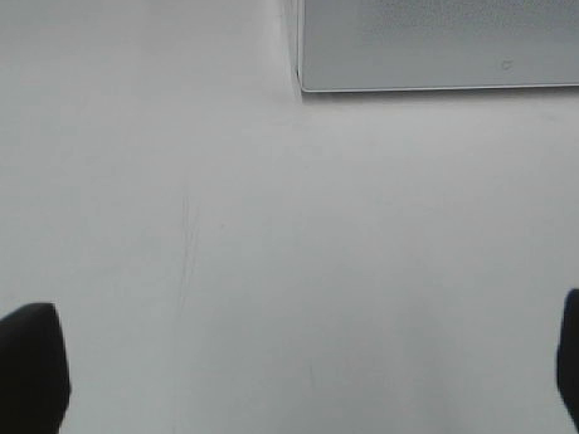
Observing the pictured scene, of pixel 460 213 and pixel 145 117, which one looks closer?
pixel 460 213

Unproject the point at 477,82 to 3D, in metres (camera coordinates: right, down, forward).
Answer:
(0.164, -0.118, 0.532)

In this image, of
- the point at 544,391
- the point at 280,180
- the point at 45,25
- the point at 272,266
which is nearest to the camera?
the point at 544,391

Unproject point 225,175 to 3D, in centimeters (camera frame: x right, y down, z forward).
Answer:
(-5.0, -3.3, 48.7)

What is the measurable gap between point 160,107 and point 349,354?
0.899 ft

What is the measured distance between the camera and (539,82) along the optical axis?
53.5 cm

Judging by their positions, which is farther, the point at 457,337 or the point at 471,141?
the point at 471,141

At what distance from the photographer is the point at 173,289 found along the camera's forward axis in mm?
423

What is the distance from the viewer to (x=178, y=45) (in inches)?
23.24

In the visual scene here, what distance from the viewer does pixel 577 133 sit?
511mm

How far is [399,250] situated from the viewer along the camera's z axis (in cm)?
44.0

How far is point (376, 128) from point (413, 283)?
0.153 m

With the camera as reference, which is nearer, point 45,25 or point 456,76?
point 456,76

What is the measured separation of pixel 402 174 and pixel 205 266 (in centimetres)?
16.9

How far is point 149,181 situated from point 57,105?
0.126m

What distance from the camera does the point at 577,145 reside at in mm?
502

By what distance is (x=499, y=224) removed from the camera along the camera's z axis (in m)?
0.453

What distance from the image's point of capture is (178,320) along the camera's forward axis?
16.08 inches

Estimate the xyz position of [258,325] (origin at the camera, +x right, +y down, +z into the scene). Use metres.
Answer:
(-0.020, 0.069, 0.405)

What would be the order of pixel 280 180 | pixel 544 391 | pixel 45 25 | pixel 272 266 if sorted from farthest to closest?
pixel 45 25, pixel 280 180, pixel 272 266, pixel 544 391

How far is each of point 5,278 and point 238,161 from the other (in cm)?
18.3

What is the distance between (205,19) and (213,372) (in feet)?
1.230

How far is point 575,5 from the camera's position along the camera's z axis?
47.9 centimetres
